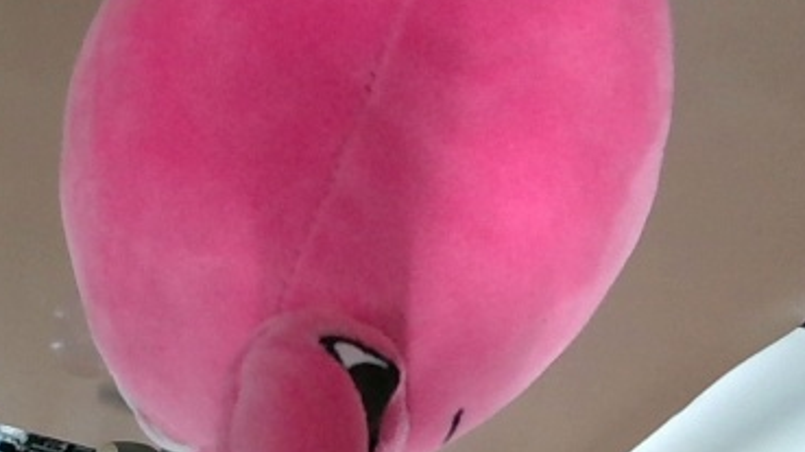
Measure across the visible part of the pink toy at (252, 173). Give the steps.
True span ~ 12.5 cm
Opposite edges: (80, 59), (544, 367)
Span in pixels = sqrt((544 - 80)**2 + (367 - 59)**2) = 557 px
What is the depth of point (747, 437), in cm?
101.1
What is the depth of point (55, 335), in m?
1.035
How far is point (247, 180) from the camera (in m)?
0.167
